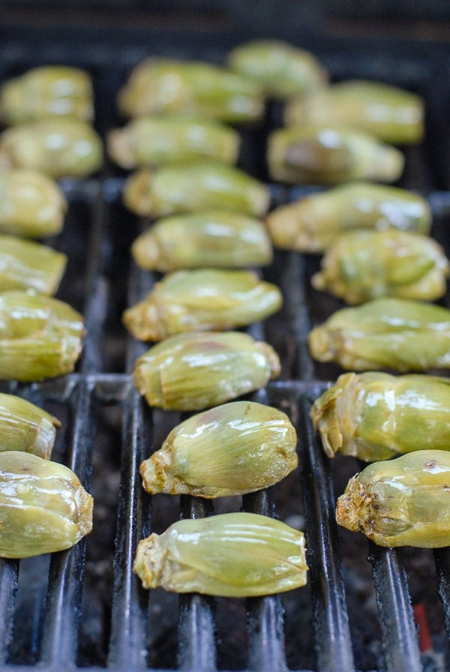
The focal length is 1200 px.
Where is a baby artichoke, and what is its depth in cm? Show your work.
Position in the image: (223, 556)
Edge pixels: (135, 558), (303, 555)
Span in pixels = √((303 − 135)² + (558 − 555)²) = 168 px
Actual span ≈ 5.4 cm
Distance from the camera = focal length × actual span ÷ span in pixels = 1200 × 5.4 ÷ 168 = 38.6 cm
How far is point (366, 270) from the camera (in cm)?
49.0
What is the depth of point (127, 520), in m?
0.405
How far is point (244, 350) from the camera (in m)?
0.445
